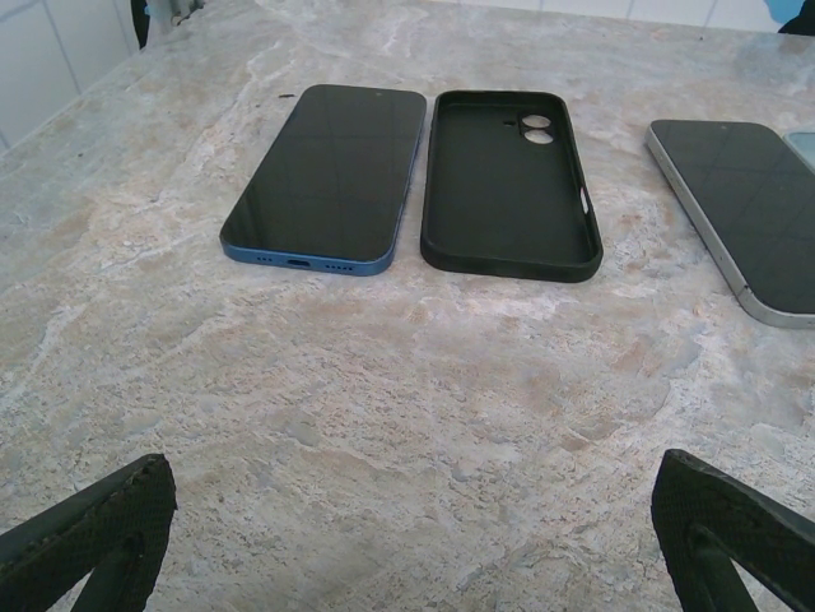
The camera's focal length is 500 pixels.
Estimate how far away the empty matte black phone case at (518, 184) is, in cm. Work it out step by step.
True span ≈ 7.5 cm
Edges: (426, 176), (587, 190)
Span in pixels = √((587 − 426)² + (190 − 176)²) = 162 px
Depth = focal length × true span ÷ span in pixels = 500 × 7.5 ÷ 162 = 23.1 cm
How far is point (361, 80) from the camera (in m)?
0.323
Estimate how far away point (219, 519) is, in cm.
13.1
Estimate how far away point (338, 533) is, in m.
0.130
